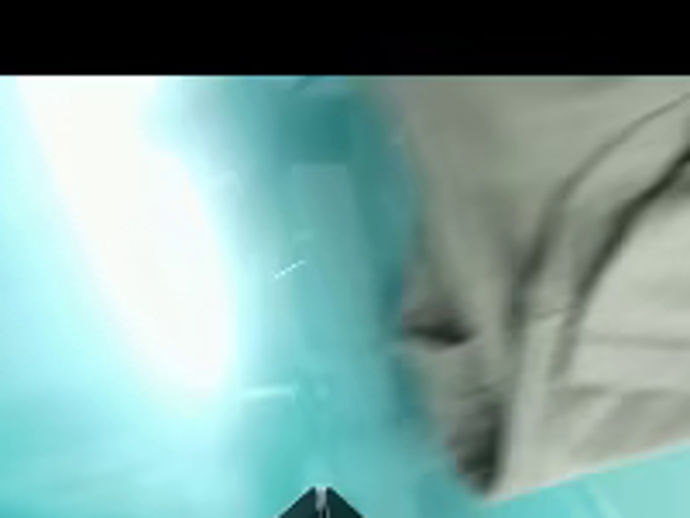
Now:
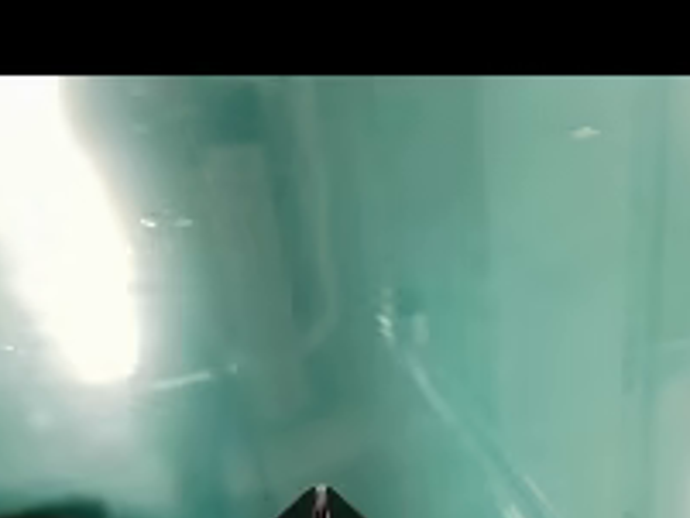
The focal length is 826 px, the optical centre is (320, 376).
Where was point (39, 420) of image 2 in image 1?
[100, 469]
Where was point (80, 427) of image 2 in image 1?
[141, 477]
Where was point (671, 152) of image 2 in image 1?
out of view
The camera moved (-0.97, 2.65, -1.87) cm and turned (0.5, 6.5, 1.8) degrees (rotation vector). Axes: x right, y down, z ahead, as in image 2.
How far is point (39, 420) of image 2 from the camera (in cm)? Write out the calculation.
Same point in image 1: (100, 469)
Lens distortion: small
With the camera's turn undone = (100, 469) rotated by (-0.5, -6.5, -1.8) degrees = (-1, 489)
Parallax in y = 489 − 420 = 69 px
Pixels from centre = 489 − 376 = 113 px
Depth = (focal length × move down − pixels from centre × move ahead) / parallax = (826 × 2.65 − 113 × (-1.87)) / 69 = (2188.9 − (-211.31)) / 69 = 2400.21 / 69 = 34.8 cm
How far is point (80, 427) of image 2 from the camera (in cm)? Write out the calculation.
Same point in image 1: (141, 477)
Lens distortion: small
With the camera's turn undone = (141, 477) rotated by (-0.5, -6.5, -1.8) degrees = (43, 495)
Parallax in y = 495 − 427 = 68 px
Pixels from centre = 495 − 376 = 119 px
Depth = (focal length × move down − pixels from centre × move ahead) / parallax = (826 × 2.65 − 119 × (-1.87)) / 68 = (2188.9 − (-222.53)) / 68 = 2411.43 / 68 = 35.5 cm
